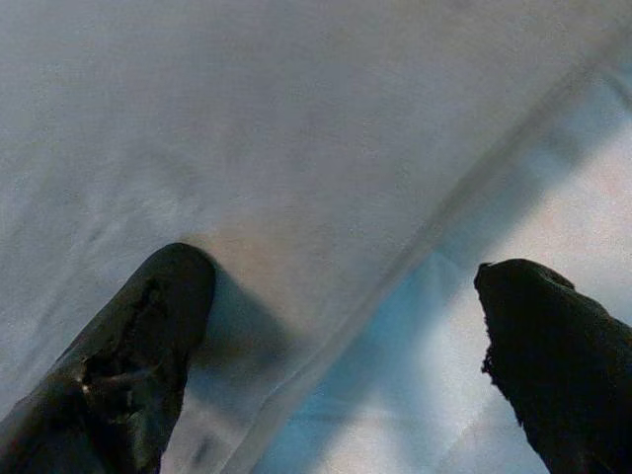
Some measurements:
camera range to the spot at pixel 230,108 ... 4.3 in
real distance the spot at pixel 166,400 to the spot at pixel 118,322 ... 0.6 in
sensor-to-spot at pixel 166,400 distance ... 2.7 in
the spot at pixel 151,313 vs the spot at pixel 130,193 nearer camera ... The spot at pixel 151,313
the spot at pixel 337,134 distance from the spot at pixel 151,313 ... 2.5 in
3D distance between the spot at pixel 183,103 and the spot at pixel 130,193 ... 1.1 in
the spot at pixel 183,103 camera range ... 4.4 in
distance camera to the spot at pixel 118,322 ... 2.7 in
